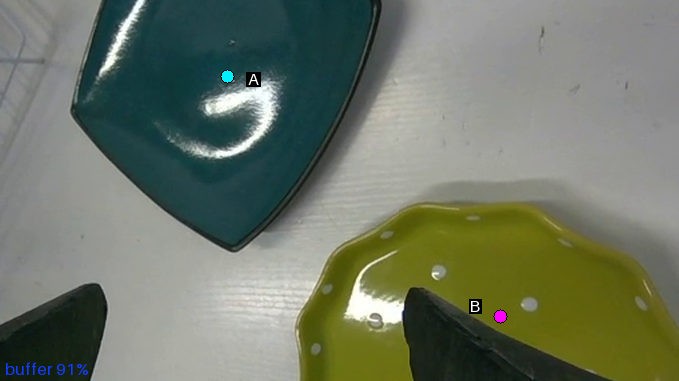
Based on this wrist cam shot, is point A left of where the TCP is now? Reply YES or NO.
YES

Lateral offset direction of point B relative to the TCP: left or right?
right

